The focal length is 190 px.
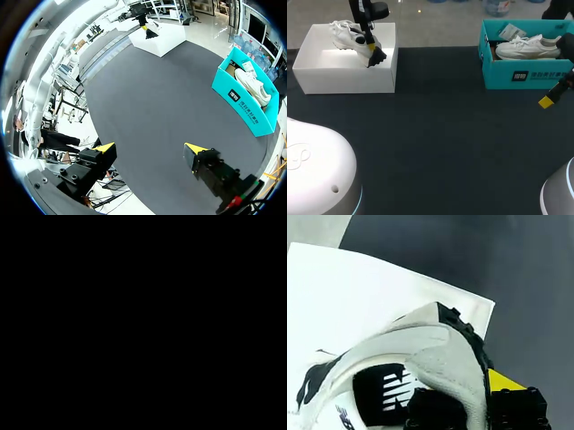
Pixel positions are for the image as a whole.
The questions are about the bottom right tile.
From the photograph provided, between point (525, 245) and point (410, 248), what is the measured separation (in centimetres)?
21.3

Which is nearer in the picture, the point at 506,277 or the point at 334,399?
the point at 334,399

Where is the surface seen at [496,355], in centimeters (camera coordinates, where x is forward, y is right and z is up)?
(32.6, 11.5, -6.2)

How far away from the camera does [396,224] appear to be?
1.096 ft

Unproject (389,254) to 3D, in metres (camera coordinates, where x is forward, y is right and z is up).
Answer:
(0.340, -0.082, 0.123)

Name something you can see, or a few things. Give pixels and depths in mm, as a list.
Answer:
- white-and-black sneaker (433,357): 93 mm

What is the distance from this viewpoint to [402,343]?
0.340 ft

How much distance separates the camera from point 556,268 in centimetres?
29.3

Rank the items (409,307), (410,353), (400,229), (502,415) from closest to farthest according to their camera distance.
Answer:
1. (502,415)
2. (410,353)
3. (409,307)
4. (400,229)

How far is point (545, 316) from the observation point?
1.002 ft

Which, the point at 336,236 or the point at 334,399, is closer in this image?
the point at 334,399

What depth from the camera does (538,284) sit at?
0.992 ft

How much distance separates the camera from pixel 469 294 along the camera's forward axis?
186 millimetres

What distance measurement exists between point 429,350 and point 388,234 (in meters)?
0.313

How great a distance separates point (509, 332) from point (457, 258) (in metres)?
0.160

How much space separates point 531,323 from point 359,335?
28.1 cm

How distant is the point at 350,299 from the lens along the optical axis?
0.204 metres

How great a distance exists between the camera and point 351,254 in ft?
0.666
